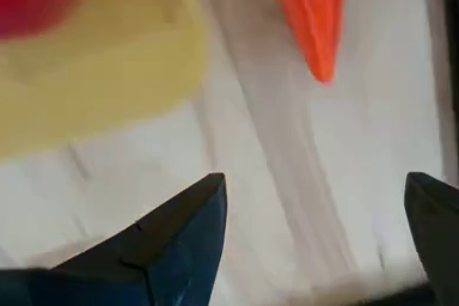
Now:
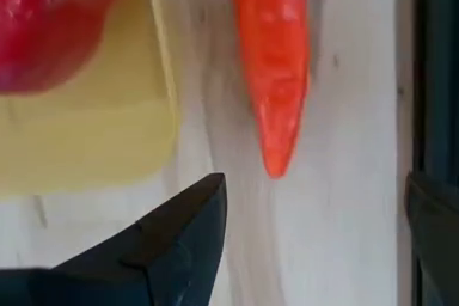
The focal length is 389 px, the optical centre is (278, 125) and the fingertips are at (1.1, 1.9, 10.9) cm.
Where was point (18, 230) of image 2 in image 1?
[62, 186]
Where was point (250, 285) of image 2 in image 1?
[298, 193]
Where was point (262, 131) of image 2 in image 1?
[304, 37]
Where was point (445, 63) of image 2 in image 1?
out of view
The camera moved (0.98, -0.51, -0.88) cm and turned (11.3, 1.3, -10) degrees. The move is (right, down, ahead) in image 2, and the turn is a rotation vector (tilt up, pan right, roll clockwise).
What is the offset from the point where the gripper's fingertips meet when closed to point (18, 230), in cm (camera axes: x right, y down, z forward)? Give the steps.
In image 1: (62, 186)
Lens distortion: small
With the camera's turn undone = (62, 186) rotated by (-11.3, -1.3, 10) degrees = (26, 227)
Parallax in x = 26 - 18 = 8 px, too small to triangulate
Estimated depth ≈ 17.7 cm
Right of the camera ≈ -12.0 cm
Down from the camera ≈ 4.8 cm
Offset = (right, down, depth) - fingertips = (-12.0, 4.8, 17.7) - (1.1, 1.9, 10.9) = (-13.1, 2.9, 6.8) cm
Between the fingers? no
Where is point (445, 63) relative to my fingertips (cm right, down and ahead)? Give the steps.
In image 1: out of view, so can't triangulate
Estimated depth ≈ 16.6 cm
Right of the camera = (x - centre x) * depth / focal length = (445 - 278) * 16.6 / 389 = 7.1 cm
Down from the camera = (y - centre y) * depth / focal length = (63 - 125) * 16.6 / 389 = -2.6 cm
Offset = (right, down, depth) - fingertips = (7.1, -2.6, 16.6) - (1.1, 1.9, 10.9) = (6.0, -4.5, 5.7) cm
Between the fingers? no
